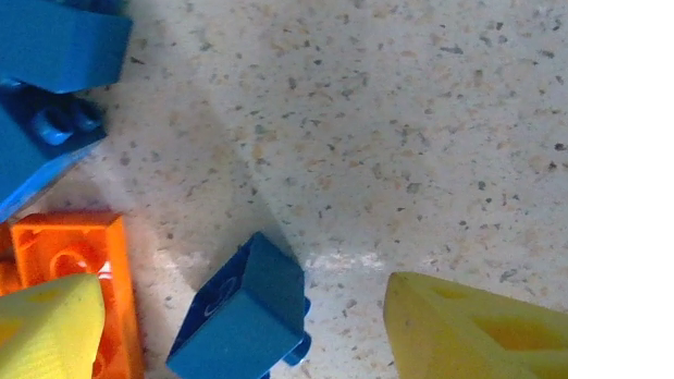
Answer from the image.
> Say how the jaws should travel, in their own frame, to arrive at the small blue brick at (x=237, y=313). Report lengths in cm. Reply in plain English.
0.1 cm left, 0.9 cm down and 0.3 cm forward, relative to the hand.
